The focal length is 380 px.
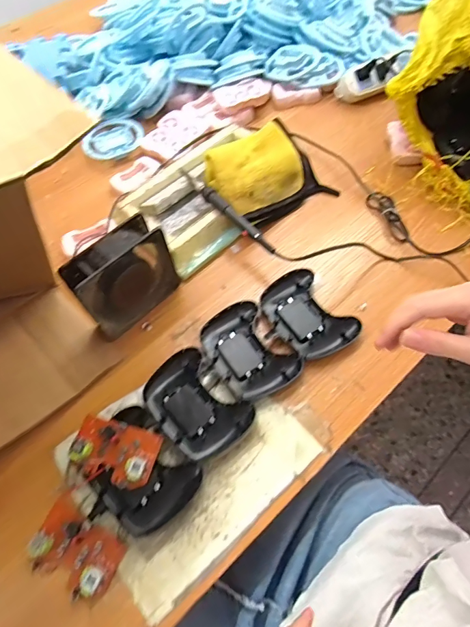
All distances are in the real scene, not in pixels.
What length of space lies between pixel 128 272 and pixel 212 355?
0.472 feet

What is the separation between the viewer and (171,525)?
1.271ft

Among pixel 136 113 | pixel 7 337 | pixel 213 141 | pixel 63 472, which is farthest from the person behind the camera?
pixel 136 113

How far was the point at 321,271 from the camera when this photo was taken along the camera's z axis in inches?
20.83

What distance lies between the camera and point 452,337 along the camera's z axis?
11.12 inches

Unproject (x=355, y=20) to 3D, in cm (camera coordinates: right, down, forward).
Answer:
(24.2, -58.9, 76.5)

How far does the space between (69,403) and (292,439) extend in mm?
265

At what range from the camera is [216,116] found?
26.99 inches

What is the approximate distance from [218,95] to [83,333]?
484mm

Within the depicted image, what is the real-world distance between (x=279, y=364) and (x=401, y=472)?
0.852 meters

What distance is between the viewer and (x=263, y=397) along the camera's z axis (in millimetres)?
443

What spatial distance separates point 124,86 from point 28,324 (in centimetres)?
47.7

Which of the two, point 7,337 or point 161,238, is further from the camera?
point 7,337

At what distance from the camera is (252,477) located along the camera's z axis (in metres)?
0.402

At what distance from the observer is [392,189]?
588 millimetres

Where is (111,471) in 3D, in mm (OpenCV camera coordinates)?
(-130, 166, 400)

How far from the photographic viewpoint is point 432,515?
39.2cm

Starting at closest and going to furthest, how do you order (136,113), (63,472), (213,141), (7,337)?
(63,472) < (7,337) < (213,141) < (136,113)

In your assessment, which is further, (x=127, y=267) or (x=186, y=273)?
(x=186, y=273)

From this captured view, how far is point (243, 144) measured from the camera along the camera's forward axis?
0.571 meters

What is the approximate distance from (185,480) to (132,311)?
217mm

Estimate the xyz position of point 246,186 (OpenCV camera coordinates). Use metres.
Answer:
(0.016, -0.180, 0.540)

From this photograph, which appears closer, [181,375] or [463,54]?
[181,375]
